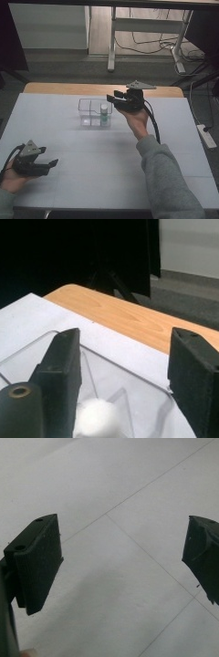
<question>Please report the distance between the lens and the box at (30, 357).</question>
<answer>~14.1 inches</answer>
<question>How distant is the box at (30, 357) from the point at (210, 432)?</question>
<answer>~12.4 inches</answer>
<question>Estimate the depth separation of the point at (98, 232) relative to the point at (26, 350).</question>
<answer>~37.7 inches</answer>
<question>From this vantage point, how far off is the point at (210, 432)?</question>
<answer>~3.1 inches</answer>
